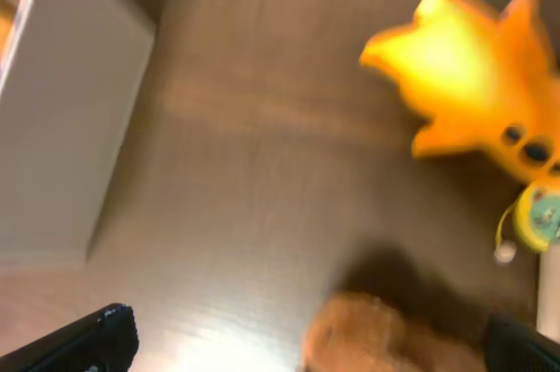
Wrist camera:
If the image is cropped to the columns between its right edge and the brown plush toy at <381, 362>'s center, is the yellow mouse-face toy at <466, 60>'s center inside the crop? yes
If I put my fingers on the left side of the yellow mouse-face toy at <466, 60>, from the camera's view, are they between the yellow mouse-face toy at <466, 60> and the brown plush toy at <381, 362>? yes
